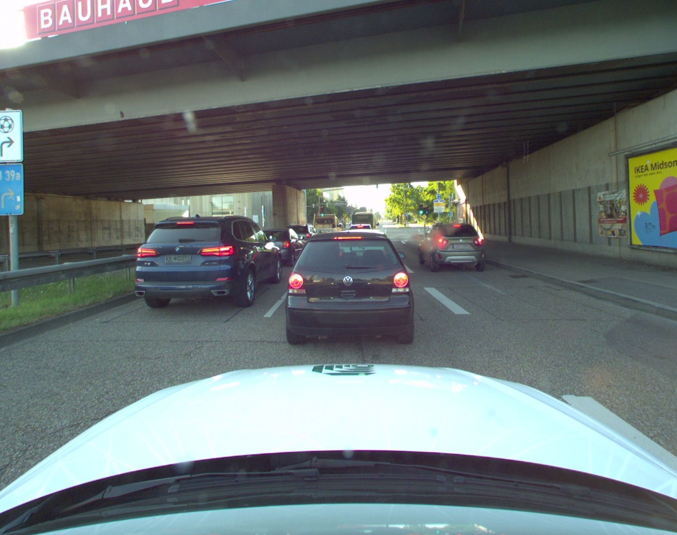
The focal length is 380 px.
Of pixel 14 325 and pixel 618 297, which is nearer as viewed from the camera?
pixel 14 325

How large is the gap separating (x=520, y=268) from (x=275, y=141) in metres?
10.6

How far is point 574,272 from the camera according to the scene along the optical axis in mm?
9827

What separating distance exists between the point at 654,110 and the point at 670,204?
8.58ft

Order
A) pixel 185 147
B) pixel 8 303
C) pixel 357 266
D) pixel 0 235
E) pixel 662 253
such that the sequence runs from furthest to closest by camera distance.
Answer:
pixel 0 235, pixel 185 147, pixel 662 253, pixel 8 303, pixel 357 266

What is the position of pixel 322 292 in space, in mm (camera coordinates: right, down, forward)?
(-202, 283, 4529)

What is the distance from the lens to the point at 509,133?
15.4m

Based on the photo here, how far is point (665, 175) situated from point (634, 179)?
118 cm

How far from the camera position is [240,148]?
16.5m

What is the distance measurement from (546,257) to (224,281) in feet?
38.2

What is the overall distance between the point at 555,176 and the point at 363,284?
48.2 ft

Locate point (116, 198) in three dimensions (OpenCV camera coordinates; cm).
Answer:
(-2368, -727, 3938)

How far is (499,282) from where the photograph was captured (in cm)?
982

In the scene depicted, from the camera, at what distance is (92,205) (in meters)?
35.4

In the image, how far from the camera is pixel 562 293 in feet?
27.2

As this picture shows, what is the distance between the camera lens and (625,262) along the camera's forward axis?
11116 millimetres

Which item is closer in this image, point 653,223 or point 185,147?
point 653,223

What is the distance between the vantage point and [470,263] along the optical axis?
11.3 metres

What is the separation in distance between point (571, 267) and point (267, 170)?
59.3ft

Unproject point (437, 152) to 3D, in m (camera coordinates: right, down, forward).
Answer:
(5.17, -5.94, 19.09)

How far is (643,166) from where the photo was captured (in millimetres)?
10208

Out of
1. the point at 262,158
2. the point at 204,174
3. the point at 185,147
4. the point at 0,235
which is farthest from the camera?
the point at 0,235

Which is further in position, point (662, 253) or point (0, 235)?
point (0, 235)
